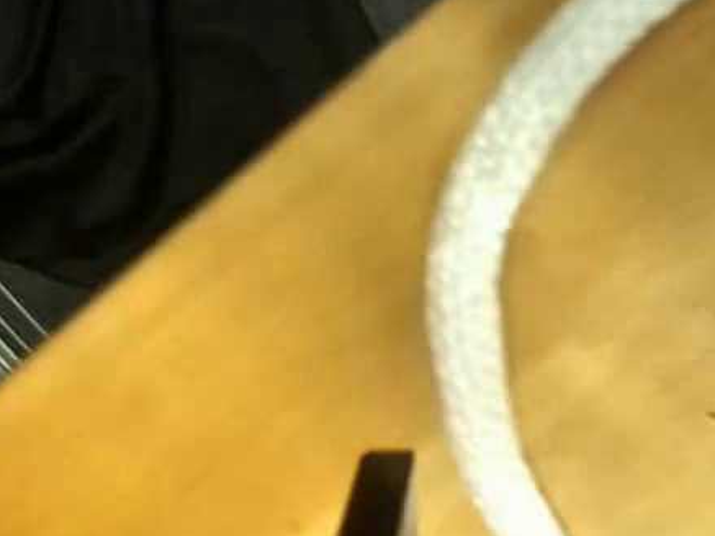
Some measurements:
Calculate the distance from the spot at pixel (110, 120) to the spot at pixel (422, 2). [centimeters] approx 33.3 centimeters
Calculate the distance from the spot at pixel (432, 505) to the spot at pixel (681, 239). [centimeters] approx 8.2 centimeters
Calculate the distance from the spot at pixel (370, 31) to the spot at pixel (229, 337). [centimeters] approx 98.3 centimeters
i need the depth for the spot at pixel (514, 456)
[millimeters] 246 millimeters, roughly.
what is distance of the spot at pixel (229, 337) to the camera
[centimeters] The depth is 25.5 centimeters.
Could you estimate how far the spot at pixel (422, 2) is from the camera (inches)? Roughly 46.8 inches.
